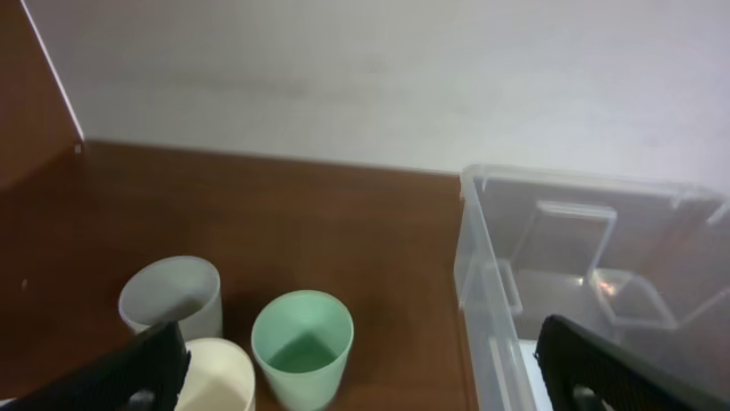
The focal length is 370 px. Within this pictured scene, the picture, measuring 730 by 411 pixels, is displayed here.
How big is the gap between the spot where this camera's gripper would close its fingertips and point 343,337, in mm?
238

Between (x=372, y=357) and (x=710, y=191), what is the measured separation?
0.396m

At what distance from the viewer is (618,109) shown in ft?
1.847

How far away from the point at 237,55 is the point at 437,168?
0.369 m

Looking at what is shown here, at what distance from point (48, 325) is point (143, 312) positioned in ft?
0.435

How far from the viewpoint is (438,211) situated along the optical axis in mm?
560

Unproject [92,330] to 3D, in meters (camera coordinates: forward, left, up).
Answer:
(0.367, 0.273, -0.124)

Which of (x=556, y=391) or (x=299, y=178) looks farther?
(x=299, y=178)

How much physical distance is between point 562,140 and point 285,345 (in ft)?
1.732

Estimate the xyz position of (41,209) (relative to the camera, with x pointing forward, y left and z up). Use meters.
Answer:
(0.508, 0.449, -0.004)

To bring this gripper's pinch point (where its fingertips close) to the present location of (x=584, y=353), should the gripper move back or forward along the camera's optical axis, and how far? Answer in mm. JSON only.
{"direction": "back", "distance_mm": 19}

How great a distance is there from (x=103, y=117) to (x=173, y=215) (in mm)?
285

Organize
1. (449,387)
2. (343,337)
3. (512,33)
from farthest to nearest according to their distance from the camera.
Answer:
(512,33)
(449,387)
(343,337)

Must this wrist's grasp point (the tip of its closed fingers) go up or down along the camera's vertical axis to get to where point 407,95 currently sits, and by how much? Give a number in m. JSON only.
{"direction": "up", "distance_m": 0.207}

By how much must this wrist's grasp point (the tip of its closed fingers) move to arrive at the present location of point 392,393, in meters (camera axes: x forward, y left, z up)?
(0.240, -0.026, -0.136)

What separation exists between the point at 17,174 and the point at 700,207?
902 millimetres

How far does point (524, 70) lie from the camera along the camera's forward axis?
542mm

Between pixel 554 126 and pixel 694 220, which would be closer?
pixel 694 220

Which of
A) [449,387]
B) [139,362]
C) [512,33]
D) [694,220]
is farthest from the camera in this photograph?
[512,33]

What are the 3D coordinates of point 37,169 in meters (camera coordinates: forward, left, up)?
(0.582, 0.521, 0.059)

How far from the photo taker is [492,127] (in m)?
0.596

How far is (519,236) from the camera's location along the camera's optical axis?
439 millimetres

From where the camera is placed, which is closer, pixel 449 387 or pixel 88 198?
pixel 449 387

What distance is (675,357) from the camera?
0.375m

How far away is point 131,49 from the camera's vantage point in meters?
0.568

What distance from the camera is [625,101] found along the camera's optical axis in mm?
555

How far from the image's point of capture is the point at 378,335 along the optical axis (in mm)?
384
